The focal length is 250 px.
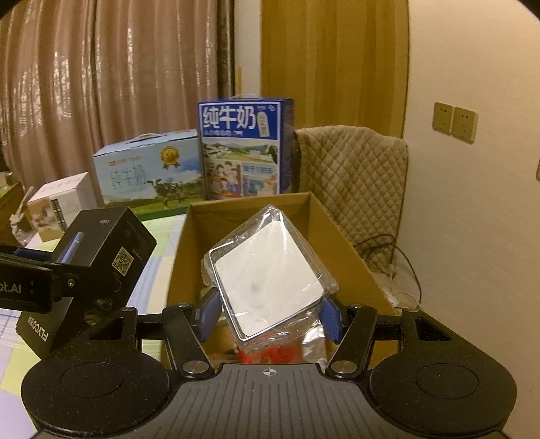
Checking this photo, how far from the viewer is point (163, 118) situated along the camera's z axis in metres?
1.330

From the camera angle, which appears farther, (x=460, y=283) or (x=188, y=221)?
(x=460, y=283)

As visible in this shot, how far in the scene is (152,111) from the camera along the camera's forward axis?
129.1 cm

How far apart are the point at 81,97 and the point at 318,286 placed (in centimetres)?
174.1

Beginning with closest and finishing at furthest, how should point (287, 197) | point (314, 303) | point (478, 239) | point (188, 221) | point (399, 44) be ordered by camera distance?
point (314, 303) → point (188, 221) → point (287, 197) → point (478, 239) → point (399, 44)

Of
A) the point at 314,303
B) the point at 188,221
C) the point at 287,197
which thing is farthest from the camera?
the point at 287,197

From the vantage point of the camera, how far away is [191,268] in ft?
1.185

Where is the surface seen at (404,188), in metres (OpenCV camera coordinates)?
(0.486, -0.162, 0.806)

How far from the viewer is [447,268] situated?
2.101 ft

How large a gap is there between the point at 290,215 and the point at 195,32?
1355mm

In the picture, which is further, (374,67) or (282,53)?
(374,67)

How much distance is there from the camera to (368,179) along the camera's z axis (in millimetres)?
759

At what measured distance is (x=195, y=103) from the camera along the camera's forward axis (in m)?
1.301

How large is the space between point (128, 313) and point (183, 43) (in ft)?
5.153

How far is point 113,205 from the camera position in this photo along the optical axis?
0.572 m

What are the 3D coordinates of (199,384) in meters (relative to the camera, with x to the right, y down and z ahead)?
(-0.016, 0.036, 0.051)

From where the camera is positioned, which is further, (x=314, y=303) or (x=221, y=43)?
(x=221, y=43)

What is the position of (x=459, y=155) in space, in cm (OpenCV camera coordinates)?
(53.9, -22.2, 54.2)

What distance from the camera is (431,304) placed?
714mm

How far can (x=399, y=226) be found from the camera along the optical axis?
2.860 feet

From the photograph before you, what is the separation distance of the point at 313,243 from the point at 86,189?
63.6 cm

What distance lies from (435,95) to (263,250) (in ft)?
2.608

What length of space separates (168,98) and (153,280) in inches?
49.68
